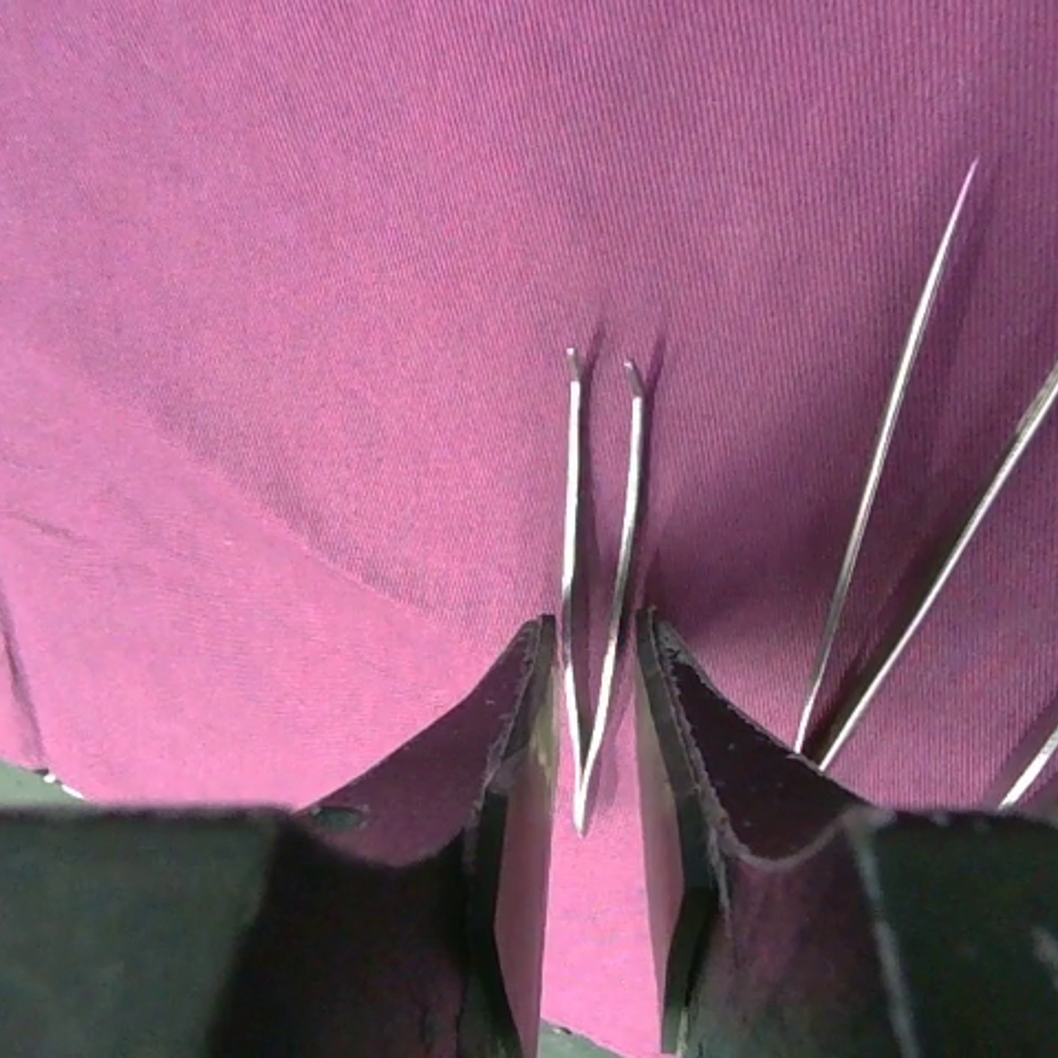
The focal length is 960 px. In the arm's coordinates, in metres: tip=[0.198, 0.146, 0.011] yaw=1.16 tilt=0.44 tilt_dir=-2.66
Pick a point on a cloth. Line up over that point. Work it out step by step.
Cloth: pixel (146, 270)
Going straight down, the gripper lands at: (603, 625)
Gap right in the image: about -0.072 m
Gap up in the image: about 0.050 m
Image right, in the arm's axes = (cos(yaw), sin(yaw)) = (cos(1.16), sin(1.16)) = (0.399, 0.917)
Image up, in the arm's axes = (-sin(yaw), cos(yaw)) = (-0.917, 0.399)
Move = gap right * image right + gap up * image up = -0.072 * (0.399, 0.917) + 0.050 * (-0.917, 0.399) = (-0.075, -0.046) m
Target = tip + move = (0.198, 0.146) + (-0.075, -0.046) = (0.123, 0.100) m
Distance to move = sqrt((-0.075)^2 + (-0.046)^2) = 0.088 m
Lined up before the move (within 0.02 m)? 0.088 >= 0.02, so no
